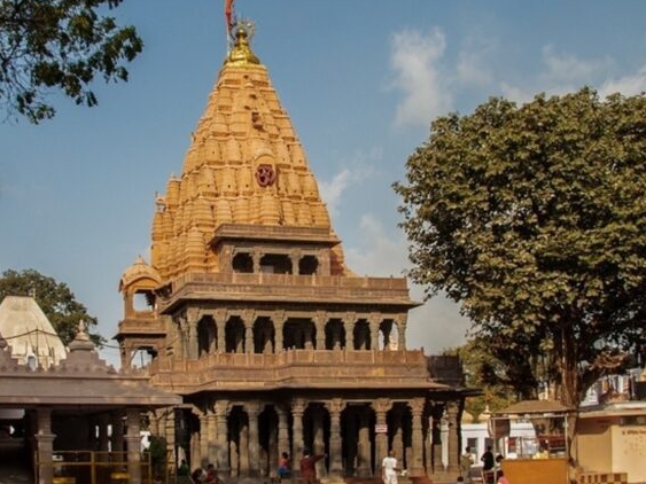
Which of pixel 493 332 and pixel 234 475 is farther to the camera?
pixel 234 475

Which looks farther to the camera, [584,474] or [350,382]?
[350,382]

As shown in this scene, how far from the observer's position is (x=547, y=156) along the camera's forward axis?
1611 inches

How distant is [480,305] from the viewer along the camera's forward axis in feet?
136

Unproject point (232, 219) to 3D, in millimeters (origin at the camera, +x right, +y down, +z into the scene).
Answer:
(-4968, -1226, 66010)

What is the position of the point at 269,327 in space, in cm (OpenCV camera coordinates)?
(-284, 449, 6339)

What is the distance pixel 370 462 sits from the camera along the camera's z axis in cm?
5684

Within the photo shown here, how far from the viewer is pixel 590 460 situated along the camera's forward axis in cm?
4489

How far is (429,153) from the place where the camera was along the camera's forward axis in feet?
145

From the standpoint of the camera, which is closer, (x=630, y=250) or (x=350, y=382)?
(x=630, y=250)

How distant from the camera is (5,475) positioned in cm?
4070

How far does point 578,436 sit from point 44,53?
3327 cm

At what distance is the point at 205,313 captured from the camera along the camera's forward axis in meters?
58.3

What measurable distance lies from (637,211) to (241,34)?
134 feet

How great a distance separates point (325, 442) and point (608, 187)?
25.3m

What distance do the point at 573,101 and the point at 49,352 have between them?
106 feet

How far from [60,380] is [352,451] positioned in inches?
1068

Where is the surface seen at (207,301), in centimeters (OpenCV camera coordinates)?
(-556, 284, 5783)

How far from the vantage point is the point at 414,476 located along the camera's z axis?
49780 millimetres

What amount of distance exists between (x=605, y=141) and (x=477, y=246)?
18.2ft

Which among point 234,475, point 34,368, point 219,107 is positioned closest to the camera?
point 34,368

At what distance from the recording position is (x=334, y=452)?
1996 inches

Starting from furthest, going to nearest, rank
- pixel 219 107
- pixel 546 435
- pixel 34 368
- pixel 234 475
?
pixel 219 107
pixel 234 475
pixel 546 435
pixel 34 368
